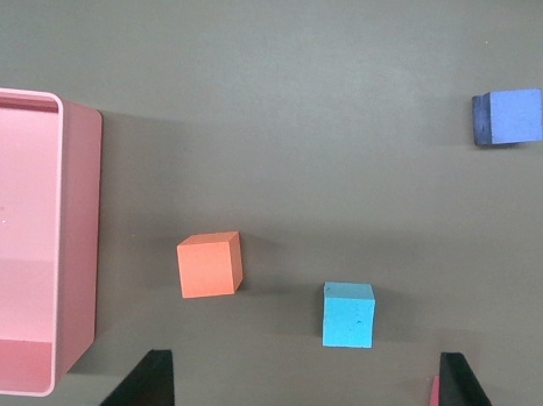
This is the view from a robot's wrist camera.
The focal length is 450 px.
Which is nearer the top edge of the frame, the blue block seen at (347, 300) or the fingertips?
the blue block seen at (347, 300)
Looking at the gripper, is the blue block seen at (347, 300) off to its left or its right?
right
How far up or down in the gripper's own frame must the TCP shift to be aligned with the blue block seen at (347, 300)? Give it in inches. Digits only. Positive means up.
-3.7
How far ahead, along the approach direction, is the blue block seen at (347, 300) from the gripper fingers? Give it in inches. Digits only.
13.8
